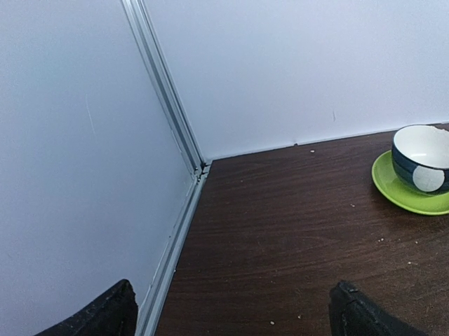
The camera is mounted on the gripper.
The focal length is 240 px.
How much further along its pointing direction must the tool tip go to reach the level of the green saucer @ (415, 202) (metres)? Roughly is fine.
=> 0.14 meters
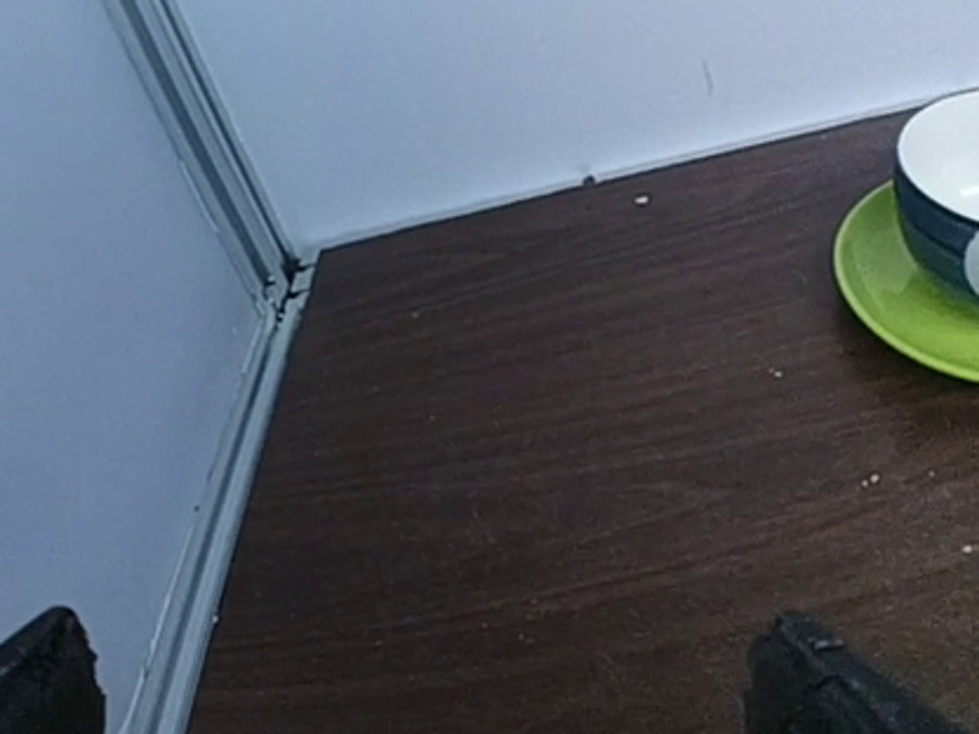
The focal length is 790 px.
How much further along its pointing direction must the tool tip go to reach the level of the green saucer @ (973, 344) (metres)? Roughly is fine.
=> 0.16 meters
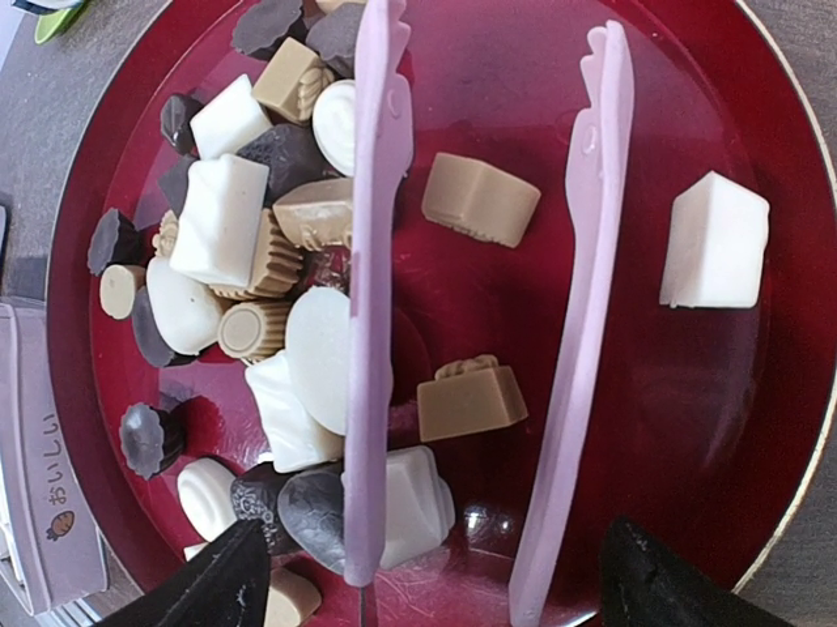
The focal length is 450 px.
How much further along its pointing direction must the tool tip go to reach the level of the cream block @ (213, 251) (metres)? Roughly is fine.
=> 0.04 meters
